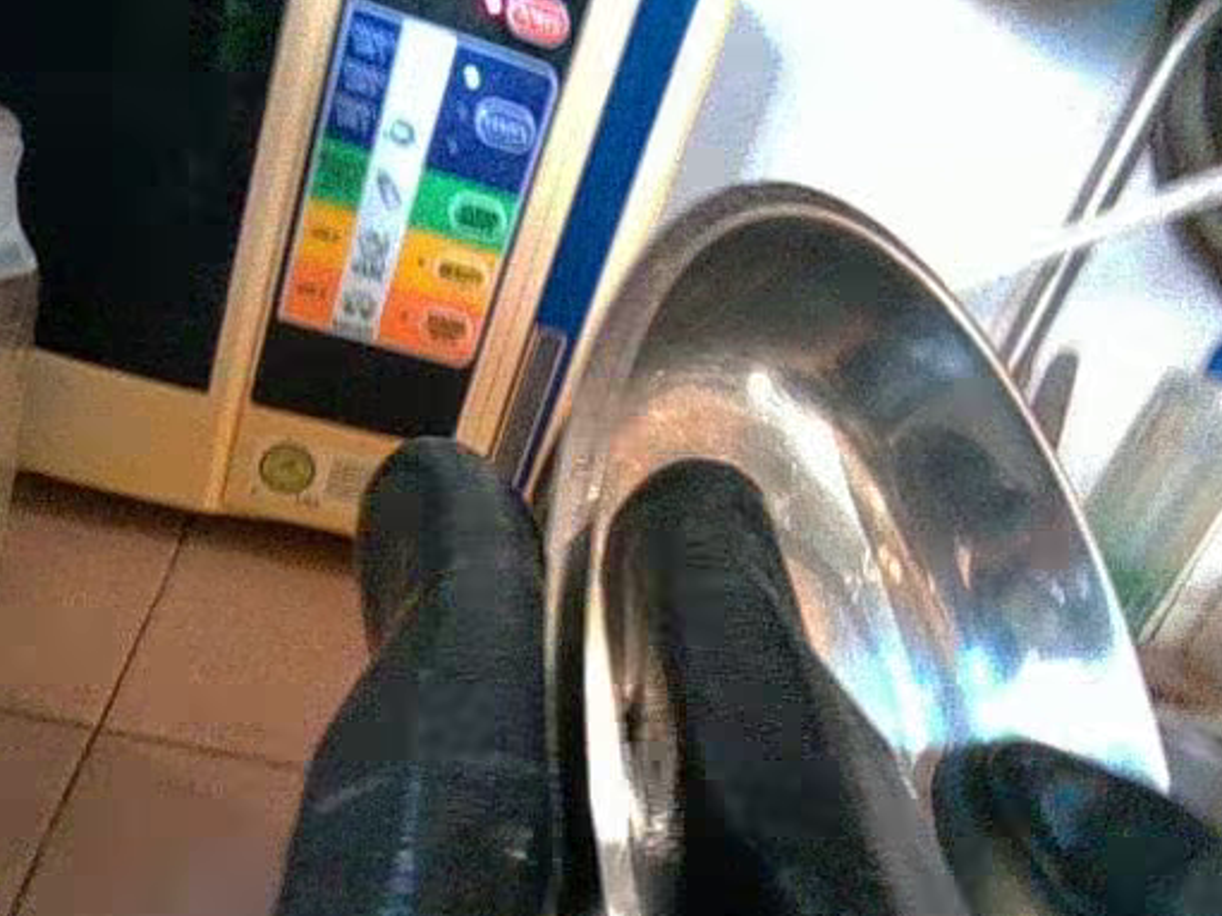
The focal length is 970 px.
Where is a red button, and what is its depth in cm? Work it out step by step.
Location: (534, 13)
Edges: (508, 16), (567, 16)
Size in the image = 567 − 508 = 59 px
True size ≈ 1.9 cm
Depth = focal length × true size / size in the image = 970 × 1.9 / 59 = 31.2 cm
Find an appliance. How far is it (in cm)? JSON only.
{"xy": [316, 132], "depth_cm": 29.9}
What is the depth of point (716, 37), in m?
0.308
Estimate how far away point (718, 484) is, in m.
0.094
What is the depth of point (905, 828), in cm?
6.1
